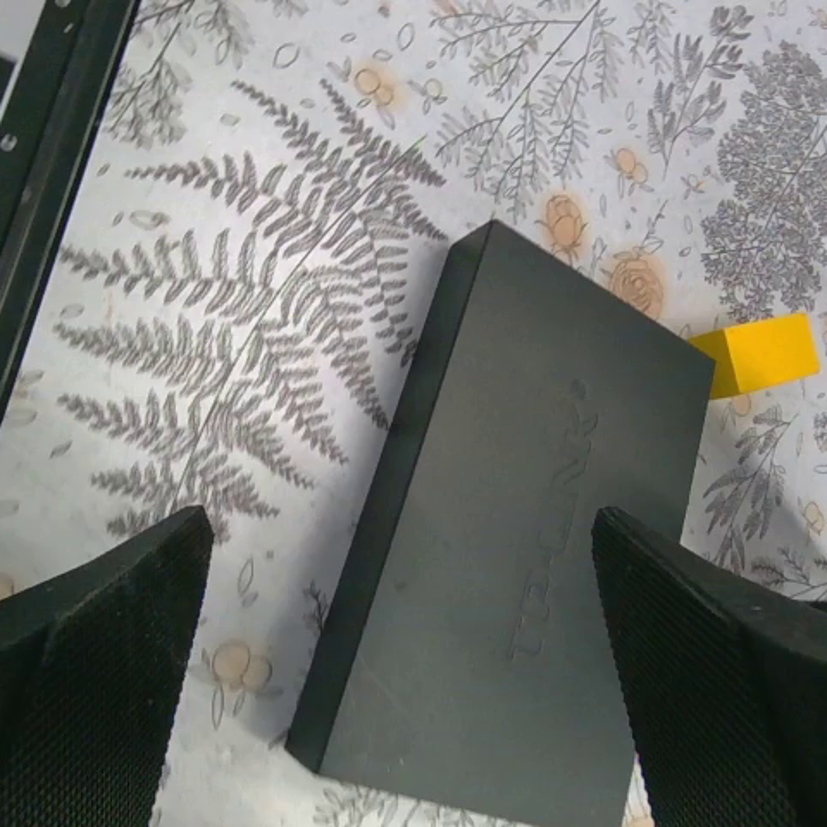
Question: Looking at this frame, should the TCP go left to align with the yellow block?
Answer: No.

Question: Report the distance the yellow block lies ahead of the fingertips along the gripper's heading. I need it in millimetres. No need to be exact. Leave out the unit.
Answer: 113

